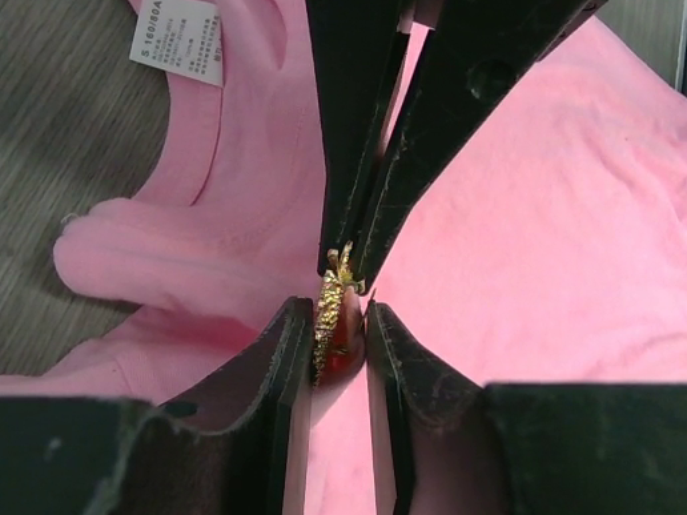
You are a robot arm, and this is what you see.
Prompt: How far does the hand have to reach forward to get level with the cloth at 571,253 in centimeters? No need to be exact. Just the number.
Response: 13

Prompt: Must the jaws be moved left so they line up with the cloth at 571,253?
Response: Nope

